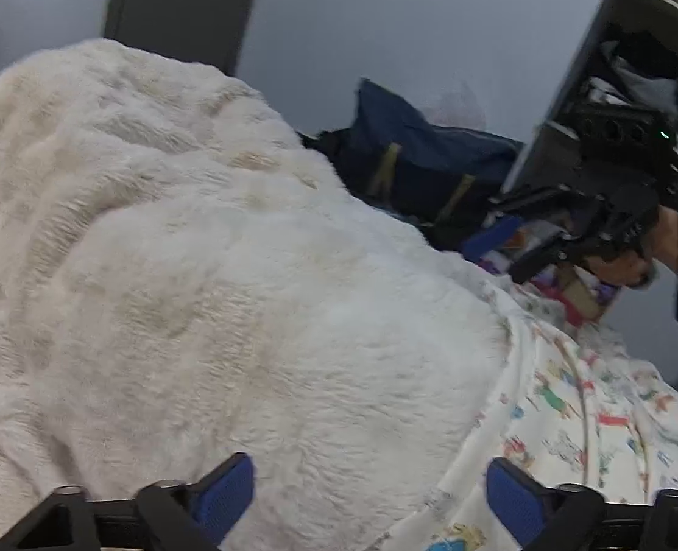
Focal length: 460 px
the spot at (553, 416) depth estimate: 174 mm
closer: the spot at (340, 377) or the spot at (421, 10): The spot at (340, 377)
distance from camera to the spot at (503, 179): 1391 mm
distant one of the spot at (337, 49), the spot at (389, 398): The spot at (337, 49)
